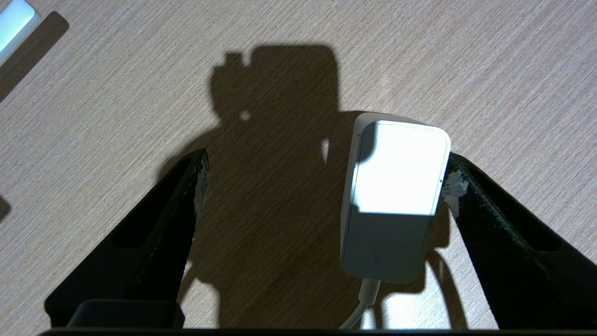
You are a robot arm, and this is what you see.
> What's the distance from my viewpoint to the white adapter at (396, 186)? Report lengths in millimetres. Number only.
95
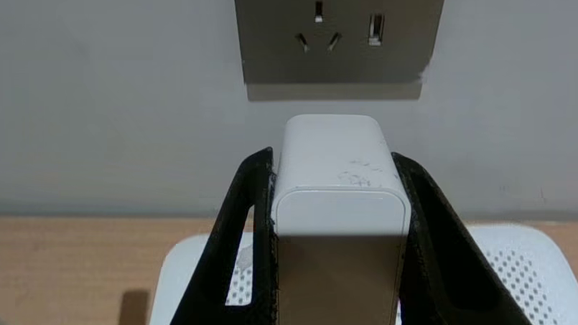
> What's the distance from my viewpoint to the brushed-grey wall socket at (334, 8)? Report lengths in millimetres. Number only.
180
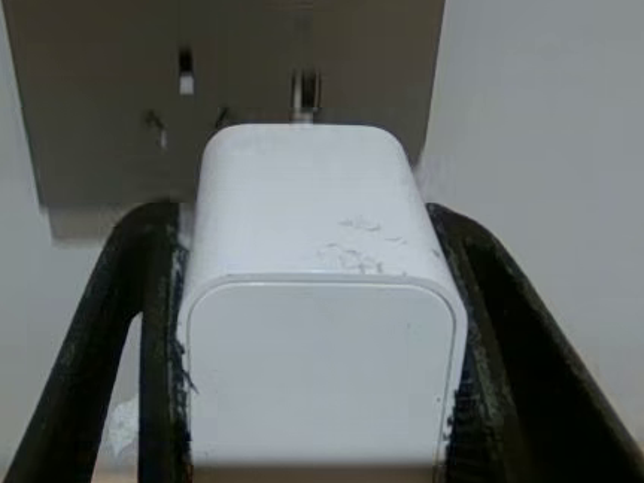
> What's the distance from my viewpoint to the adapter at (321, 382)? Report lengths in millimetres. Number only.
87
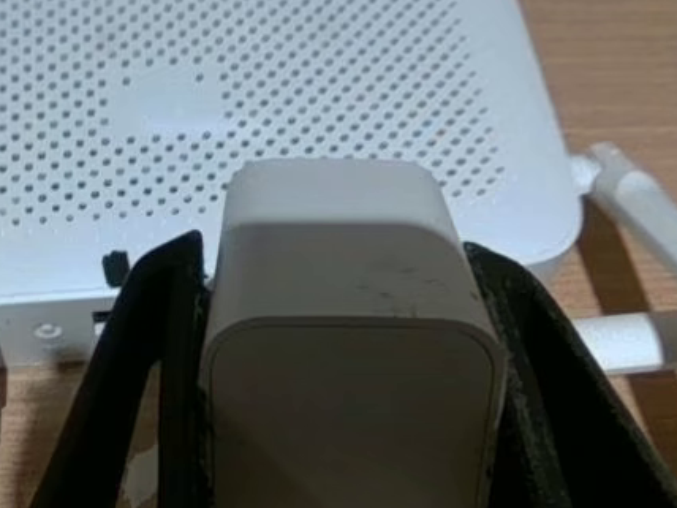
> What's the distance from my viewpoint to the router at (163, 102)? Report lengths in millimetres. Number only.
240
